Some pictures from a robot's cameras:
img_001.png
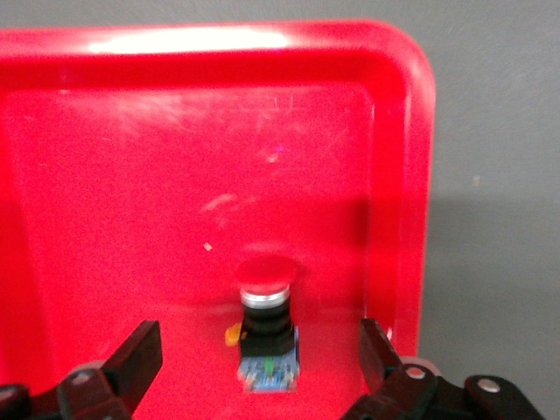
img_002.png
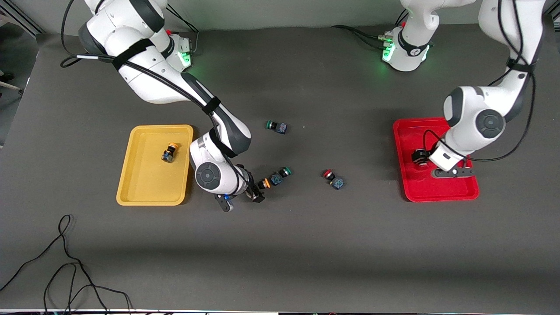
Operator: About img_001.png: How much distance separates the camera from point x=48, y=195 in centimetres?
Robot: 20.8 centimetres
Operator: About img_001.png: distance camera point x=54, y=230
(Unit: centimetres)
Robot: 21.3 centimetres
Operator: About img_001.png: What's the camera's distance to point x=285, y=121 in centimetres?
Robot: 19.6 centimetres
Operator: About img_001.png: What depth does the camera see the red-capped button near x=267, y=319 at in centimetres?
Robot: 19.6 centimetres
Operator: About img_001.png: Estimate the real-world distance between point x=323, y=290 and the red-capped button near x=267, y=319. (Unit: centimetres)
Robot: 4.4 centimetres
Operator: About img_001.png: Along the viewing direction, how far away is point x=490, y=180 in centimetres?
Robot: 20.4 centimetres
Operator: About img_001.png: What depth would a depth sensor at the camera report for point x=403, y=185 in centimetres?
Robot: 17.8 centimetres
